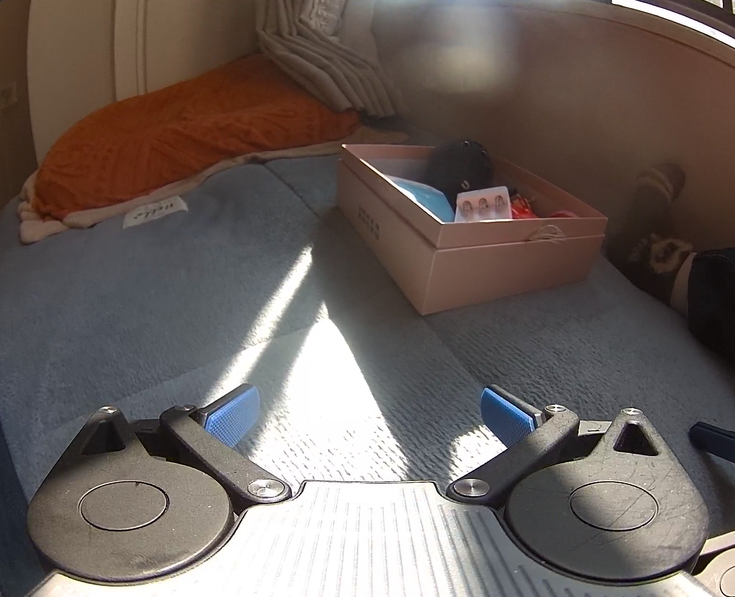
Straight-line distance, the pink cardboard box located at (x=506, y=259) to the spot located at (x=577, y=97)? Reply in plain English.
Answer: Close to 38.6cm.
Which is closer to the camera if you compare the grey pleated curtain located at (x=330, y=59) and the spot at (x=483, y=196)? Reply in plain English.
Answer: The spot at (x=483, y=196), it seems.
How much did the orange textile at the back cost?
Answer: Can't tell from the photo.
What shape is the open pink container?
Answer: It is a rectangular box with straight sides.
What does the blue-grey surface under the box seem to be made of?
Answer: It seems to be made of a soft, fuzzy fabric.
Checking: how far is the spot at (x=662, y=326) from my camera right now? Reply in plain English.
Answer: It's about 24.4cm away.
